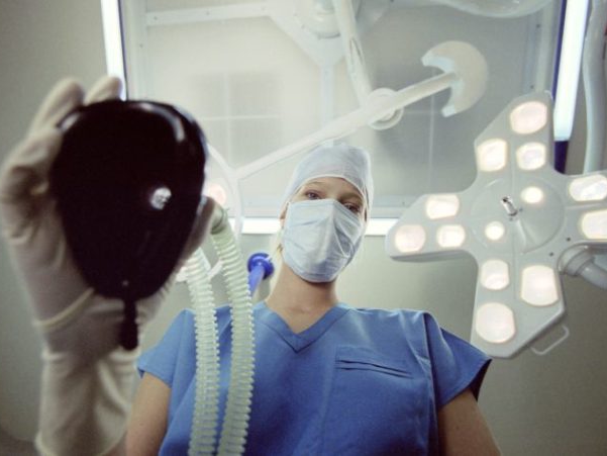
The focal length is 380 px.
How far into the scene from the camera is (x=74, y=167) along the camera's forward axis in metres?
0.34

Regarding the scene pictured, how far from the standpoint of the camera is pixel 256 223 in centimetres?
125

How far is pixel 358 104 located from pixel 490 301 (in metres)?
0.67

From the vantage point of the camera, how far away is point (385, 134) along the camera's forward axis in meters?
1.19

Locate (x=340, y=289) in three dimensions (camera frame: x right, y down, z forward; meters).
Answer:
(0.12, 0.19, 1.20)

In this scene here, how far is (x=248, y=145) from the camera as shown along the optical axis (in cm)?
124

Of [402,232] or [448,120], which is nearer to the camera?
[402,232]

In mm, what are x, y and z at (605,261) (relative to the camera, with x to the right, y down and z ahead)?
(645, 71, 842)

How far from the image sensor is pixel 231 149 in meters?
1.24

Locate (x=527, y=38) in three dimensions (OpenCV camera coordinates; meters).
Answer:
(0.64, -0.54, 1.12)

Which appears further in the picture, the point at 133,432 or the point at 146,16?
the point at 146,16

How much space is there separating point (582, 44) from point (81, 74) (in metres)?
1.42

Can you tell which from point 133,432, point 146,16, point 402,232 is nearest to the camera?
point 133,432

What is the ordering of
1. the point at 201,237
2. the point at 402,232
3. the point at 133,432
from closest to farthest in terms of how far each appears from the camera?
the point at 201,237, the point at 133,432, the point at 402,232

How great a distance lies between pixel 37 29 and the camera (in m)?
1.10

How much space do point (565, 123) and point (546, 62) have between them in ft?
0.61

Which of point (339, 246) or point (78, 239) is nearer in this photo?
point (78, 239)

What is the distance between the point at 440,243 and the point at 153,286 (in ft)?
2.40

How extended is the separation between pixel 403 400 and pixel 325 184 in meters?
0.51

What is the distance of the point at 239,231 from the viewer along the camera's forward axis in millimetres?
1023

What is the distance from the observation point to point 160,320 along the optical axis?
125 centimetres

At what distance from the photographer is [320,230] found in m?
0.88

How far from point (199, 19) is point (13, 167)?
3.35 feet
